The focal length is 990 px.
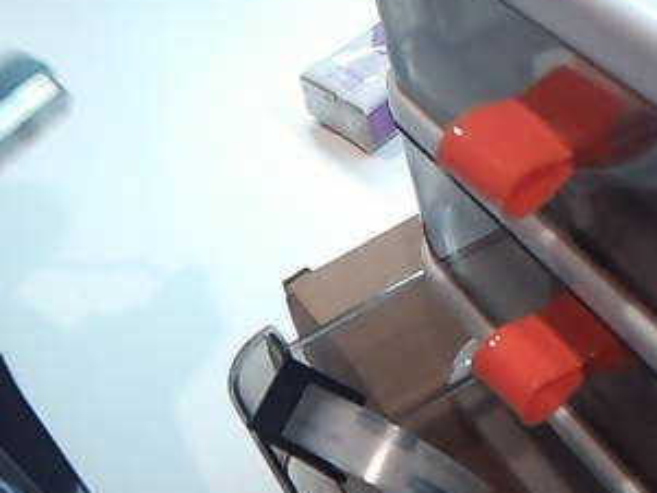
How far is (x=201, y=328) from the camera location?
42.9 cm

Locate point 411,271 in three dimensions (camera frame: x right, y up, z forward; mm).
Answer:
(25, -8, 300)

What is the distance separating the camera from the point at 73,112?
22.40 inches

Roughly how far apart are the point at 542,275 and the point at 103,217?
0.352m

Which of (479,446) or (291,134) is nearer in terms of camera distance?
(479,446)

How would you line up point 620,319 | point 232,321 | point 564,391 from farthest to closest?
point 232,321, point 564,391, point 620,319

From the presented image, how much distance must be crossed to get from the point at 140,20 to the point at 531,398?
51.2 centimetres

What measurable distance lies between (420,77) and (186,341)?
26.7cm

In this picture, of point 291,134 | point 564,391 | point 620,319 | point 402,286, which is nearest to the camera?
point 620,319

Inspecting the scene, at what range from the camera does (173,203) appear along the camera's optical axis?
49.3 cm

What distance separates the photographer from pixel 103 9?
0.648 metres

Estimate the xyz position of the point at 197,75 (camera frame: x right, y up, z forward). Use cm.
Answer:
(-7.5, 9.8, 57.0)

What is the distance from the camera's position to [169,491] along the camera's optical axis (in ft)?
1.224

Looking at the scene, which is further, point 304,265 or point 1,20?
point 1,20

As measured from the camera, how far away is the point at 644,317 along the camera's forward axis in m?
0.142

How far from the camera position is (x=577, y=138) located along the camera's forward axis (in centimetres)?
13.6

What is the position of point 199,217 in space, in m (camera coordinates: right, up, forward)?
(-0.062, 0.014, 0.482)

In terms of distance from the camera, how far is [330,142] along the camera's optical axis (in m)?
0.501

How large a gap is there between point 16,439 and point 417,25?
0.364 feet

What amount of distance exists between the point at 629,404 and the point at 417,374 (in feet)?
0.352

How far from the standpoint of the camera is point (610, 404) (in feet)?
0.573

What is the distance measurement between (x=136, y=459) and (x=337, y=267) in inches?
5.19
